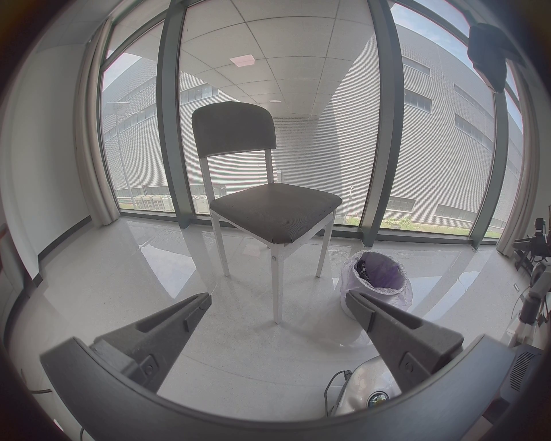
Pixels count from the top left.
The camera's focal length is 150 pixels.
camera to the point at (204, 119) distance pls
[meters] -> 0.409 meters.
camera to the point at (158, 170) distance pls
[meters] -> 1.093 meters.
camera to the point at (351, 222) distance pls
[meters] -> 1.048 meters.
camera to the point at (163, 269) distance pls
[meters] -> 0.747 meters.
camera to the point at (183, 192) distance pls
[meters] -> 1.079 meters.
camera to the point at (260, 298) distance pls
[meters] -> 0.634 meters.
